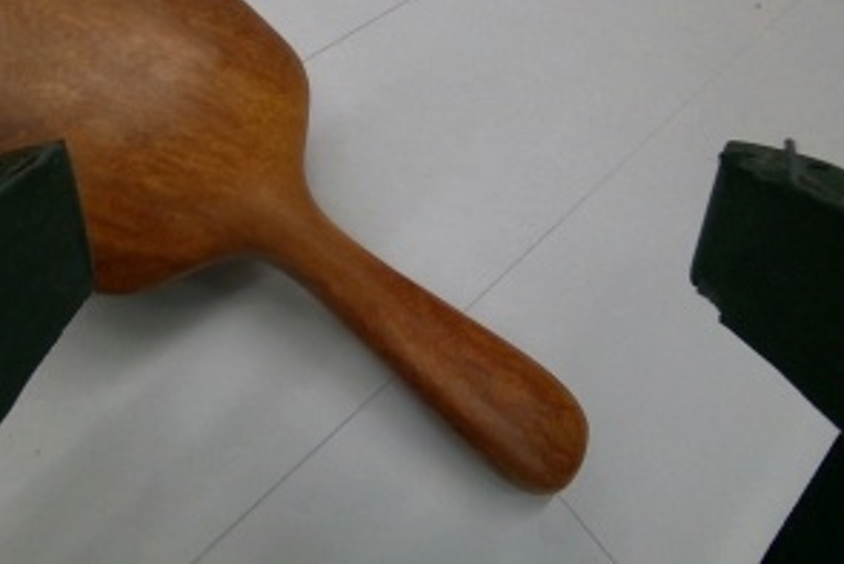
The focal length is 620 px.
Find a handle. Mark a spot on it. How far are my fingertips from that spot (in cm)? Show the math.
Where the fingertips would meet: pixel (376, 193), depth ≈ 10.8 cm
Handle: pixel (484, 385), depth ≈ 15.5 cm
Forward = object depth − fingertip depth = 15.5 − 10.8 = 4.7 cm
Right of the fingertips ≈ 2.9 cm
Down from the fingertips ≈ 4.6 cm
Distance = √(forward² + right² + down²) = √(4.7² + 2.9² + 4.6²) = 7.2 cm
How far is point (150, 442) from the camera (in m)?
0.152
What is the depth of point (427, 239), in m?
0.188
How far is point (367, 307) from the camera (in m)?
0.153
